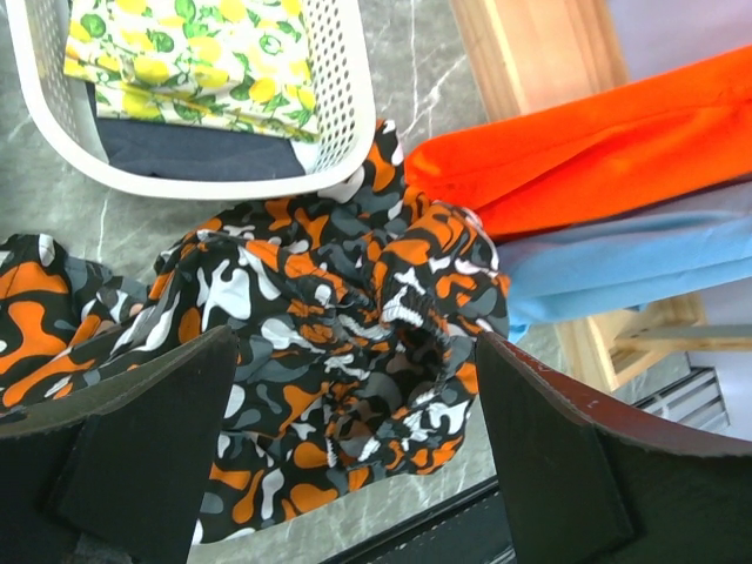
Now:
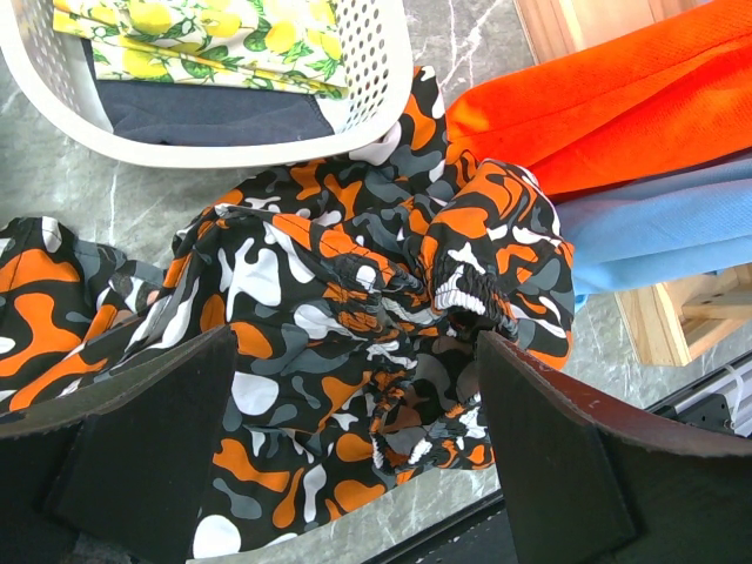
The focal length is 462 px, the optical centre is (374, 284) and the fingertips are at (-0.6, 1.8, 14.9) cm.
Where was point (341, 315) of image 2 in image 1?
[302, 328]
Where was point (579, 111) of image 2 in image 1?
[514, 166]
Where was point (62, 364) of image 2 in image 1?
[51, 365]
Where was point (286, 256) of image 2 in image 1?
[256, 276]
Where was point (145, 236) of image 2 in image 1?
[129, 255]
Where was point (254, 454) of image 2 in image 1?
[219, 455]
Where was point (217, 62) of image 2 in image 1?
[205, 107]
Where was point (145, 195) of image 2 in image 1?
[132, 219]
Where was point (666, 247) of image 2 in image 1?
[583, 285]
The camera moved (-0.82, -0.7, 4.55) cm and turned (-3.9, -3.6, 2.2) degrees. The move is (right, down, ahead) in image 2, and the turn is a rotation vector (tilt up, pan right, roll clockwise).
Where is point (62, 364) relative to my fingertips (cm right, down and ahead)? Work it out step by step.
Same point in image 1: (51, 365)
Lens distortion: small
Without the rotation = (51, 365) rotated by (3.9, 3.6, -2.2) degrees = (98, 341)
Parallax in x = 98 − 62 = 36 px
Pixels from centre = 98 − 374 = -276 px
Depth = (focal length × move right − pixels from centre × move ahead) ÷ parallax = (462 × (-0.82) − (-276) × 4.55) ÷ 36 = (-378.84 − (-1255.8)) ÷ 36 = 876.96 ÷ 36 = 24.4 cm
Right of the camera ≈ -16.7 cm
Down from the camera ≈ 4.3 cm
Offset = (right, down, depth) − fingertips = (-16.7, 4.3, 24.4) − (-0.6, 1.8, 14.9) = (-16.1, 2.5, 9.5) cm
Between the fingers? no
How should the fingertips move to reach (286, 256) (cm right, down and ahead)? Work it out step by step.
Same point in image 1: (256, 276)
Lens distortion: small
Without the rotation = (256, 276) rotated by (3.9, 3.6, -2.2) degrees = (285, 249)
Parallax in y = 249 − 256 = -7 px, too small to triangulate
Estimated depth ≈ 23.2 cm
Right of the camera = (x − centre x) × depth ÷ focal length = (286 − 374) × 23.2 ÷ 462 = -4.4 cm
Down from the camera = (y − centre y) × depth ÷ focal length = (256 − 284) × 23.2 ÷ 462 = -1.4 cm
Offset = (right, down, depth) − fingertips = (-4.4, -1.4, 23.2) − (-0.6, 1.8, 14.9) = (-3.8, -3.2, 8.3) cm
Between the fingers? no
